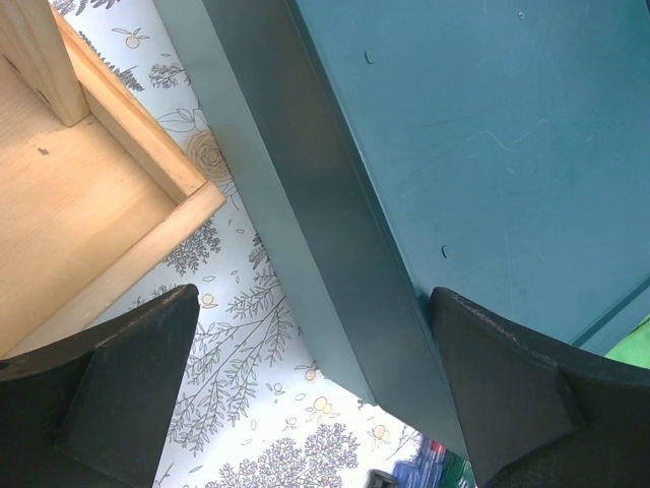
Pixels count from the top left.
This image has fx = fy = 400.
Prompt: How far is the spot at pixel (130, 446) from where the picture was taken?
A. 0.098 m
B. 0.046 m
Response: A.

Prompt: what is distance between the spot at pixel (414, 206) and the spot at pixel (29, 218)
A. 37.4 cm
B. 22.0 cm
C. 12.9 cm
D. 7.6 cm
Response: B.

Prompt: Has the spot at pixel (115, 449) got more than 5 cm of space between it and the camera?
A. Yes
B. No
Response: A.

